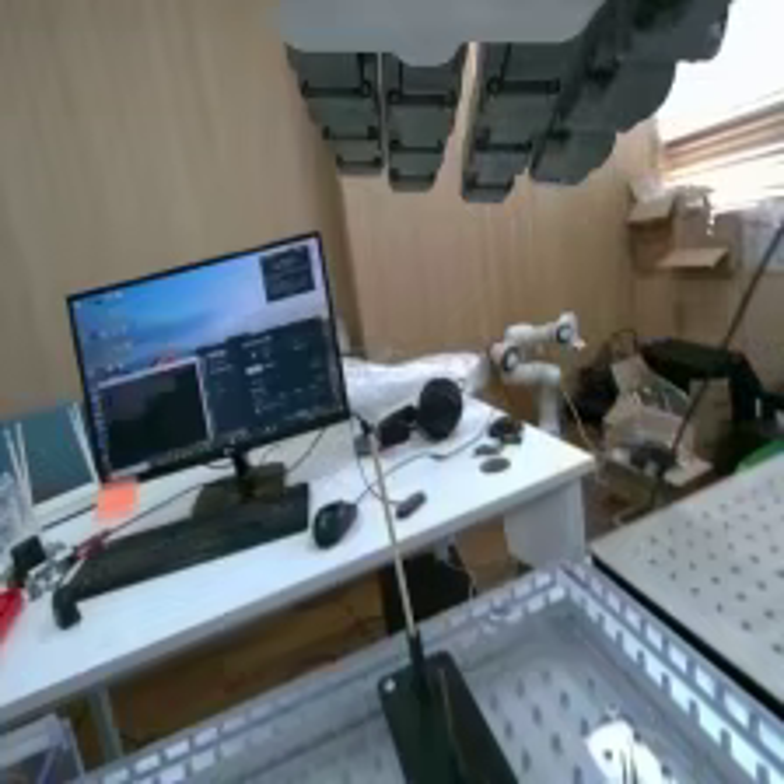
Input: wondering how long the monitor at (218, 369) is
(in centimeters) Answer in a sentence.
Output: The length of the monitor at (218, 369) is about 52.0cm.
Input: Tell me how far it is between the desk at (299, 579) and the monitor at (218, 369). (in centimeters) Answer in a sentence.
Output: The vector from the desk at (299, 579) to the monitor at (218, 369) has a length of 44.8cm.
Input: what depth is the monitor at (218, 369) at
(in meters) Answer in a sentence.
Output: In camera coordinates, the monitor at (218, 369) has a depth of 1.013m.
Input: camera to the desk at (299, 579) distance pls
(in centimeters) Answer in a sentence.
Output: The distance between the lens and the desk at (299, 579) is 72.0cm.
